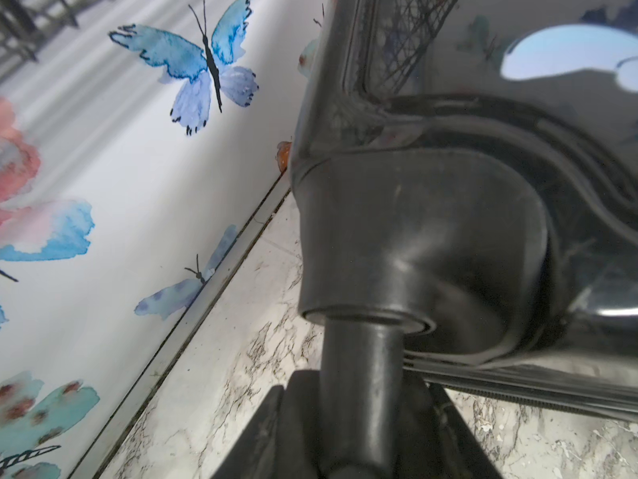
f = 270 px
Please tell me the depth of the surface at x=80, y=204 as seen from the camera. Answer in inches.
approximately 8.5 inches
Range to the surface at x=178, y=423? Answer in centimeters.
approximately 27.9 centimeters
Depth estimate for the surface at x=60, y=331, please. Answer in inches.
approximately 9.4 inches
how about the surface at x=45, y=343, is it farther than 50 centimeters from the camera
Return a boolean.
false
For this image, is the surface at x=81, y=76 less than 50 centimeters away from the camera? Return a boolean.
true
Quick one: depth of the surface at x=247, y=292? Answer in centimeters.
approximately 32.4 centimeters
